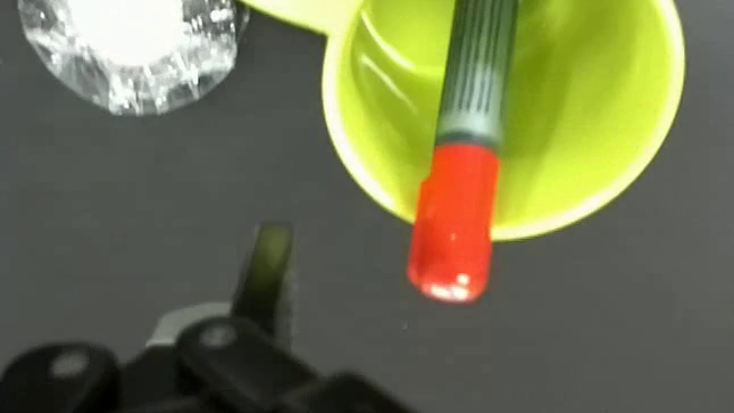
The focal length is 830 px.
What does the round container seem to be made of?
It looks like it's made of smooth, shiny plastic.

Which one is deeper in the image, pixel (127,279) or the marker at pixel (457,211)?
pixel (127,279)

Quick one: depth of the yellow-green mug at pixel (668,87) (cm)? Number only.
19.7

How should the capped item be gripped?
Gently, around its barrel

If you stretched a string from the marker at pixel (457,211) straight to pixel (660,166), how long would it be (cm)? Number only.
15.6

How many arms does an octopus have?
An octopus has eight arms.

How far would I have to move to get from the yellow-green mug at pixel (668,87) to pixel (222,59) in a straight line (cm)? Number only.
14.5

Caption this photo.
A red-capped marker sits in or over a yellow-green container on a dark surface.

